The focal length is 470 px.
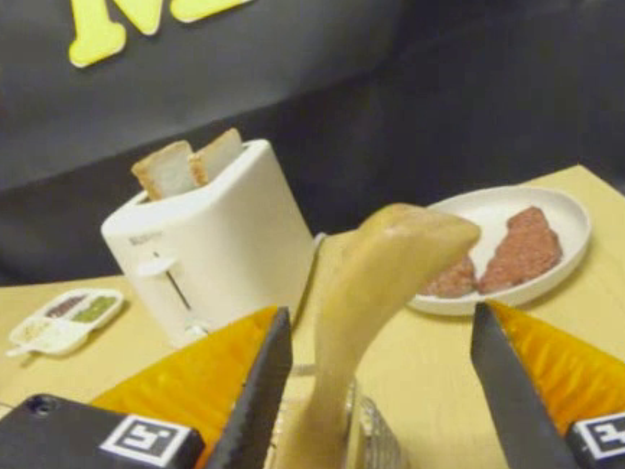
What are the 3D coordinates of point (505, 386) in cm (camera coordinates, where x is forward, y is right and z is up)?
(11.4, 5.0, -5.0)

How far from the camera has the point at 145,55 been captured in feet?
2.100

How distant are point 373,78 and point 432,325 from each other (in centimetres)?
42.8

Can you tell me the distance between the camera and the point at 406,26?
1.902 feet

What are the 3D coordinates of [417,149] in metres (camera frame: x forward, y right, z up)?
(0.671, 0.158, 0.143)

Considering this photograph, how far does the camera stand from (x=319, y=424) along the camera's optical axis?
16.5 cm

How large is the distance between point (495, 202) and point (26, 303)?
0.734 m

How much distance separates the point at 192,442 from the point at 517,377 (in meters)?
0.078

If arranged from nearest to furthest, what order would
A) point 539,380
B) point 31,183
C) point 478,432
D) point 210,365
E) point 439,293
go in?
point 539,380 < point 210,365 < point 478,432 < point 439,293 < point 31,183

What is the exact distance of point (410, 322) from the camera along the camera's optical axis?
0.369 metres

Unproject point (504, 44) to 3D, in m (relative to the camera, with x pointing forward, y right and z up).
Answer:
(0.578, 0.280, 0.306)

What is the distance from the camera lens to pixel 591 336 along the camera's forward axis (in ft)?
0.872

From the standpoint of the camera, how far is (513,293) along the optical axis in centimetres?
32.1

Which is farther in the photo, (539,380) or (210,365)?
(210,365)

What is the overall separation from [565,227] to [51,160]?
78.1 centimetres

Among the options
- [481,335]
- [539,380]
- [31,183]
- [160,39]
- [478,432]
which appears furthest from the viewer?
[31,183]

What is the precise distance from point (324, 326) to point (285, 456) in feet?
0.215

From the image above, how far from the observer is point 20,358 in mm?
492

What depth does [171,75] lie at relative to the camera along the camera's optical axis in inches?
25.46

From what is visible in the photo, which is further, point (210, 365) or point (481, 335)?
point (481, 335)

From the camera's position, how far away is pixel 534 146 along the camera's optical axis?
653mm

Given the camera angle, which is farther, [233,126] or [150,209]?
[233,126]

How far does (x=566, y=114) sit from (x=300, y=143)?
1.371 ft
